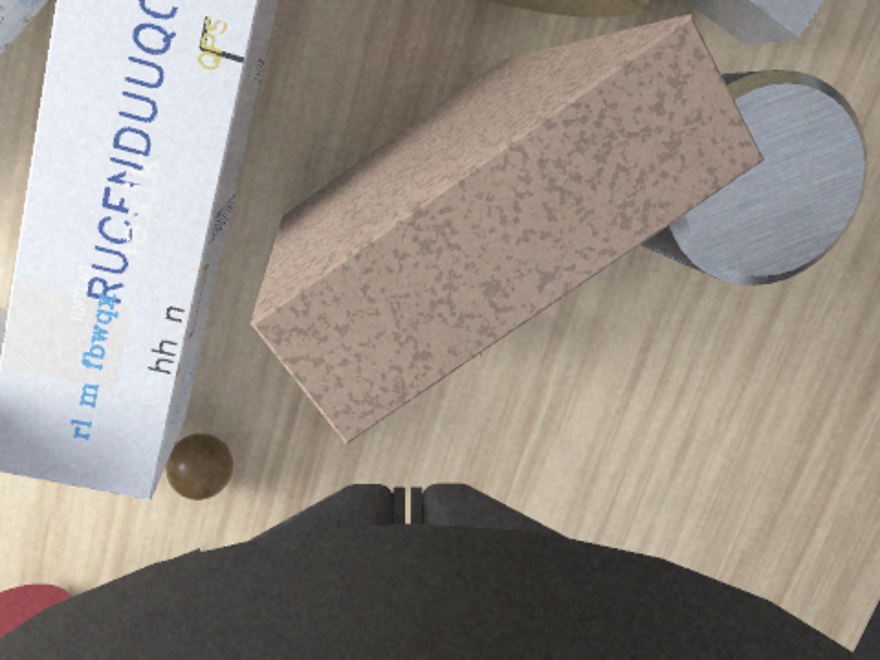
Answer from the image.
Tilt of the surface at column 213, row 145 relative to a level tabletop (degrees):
0
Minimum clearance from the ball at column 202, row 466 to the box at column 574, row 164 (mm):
88
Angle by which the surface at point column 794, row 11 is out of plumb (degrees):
90
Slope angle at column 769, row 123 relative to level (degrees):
0
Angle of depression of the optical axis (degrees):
72
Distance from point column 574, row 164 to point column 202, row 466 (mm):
233
